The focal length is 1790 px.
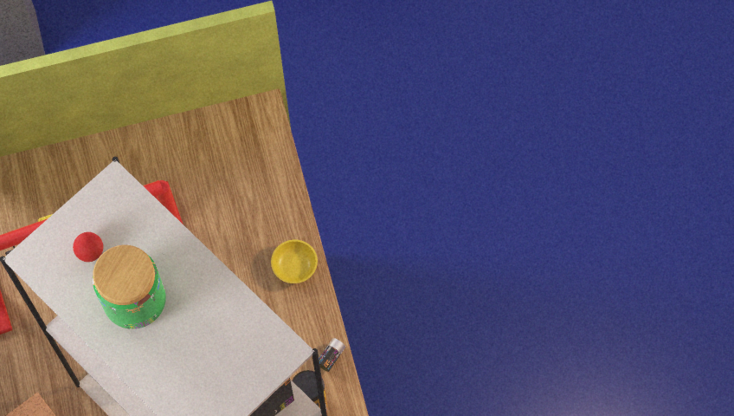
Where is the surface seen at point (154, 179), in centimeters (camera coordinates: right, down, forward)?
(-36.5, -4.8, 306.9)

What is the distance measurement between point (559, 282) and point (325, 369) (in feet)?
3.649

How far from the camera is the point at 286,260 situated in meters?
3.006

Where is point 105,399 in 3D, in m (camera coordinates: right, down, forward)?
(-0.427, 0.313, 2.917)

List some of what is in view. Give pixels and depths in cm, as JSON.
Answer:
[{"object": "bowl", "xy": [294, 261], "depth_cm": 300.5}, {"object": "jar", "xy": [129, 287], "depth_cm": 224.5}]

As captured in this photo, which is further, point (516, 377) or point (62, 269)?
point (516, 377)

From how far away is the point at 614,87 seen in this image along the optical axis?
161.19 inches

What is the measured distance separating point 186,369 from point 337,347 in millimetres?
638

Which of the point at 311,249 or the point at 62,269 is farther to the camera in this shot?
the point at 311,249

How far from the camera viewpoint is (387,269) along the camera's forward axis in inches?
155.15

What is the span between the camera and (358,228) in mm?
3978

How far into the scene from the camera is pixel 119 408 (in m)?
2.911

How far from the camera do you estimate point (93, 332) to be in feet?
7.665

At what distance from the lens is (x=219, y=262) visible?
7.773 feet

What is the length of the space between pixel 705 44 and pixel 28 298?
82.85 inches

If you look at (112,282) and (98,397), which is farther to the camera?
(98,397)

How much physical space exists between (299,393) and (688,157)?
168.4cm

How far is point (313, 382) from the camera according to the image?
2791mm
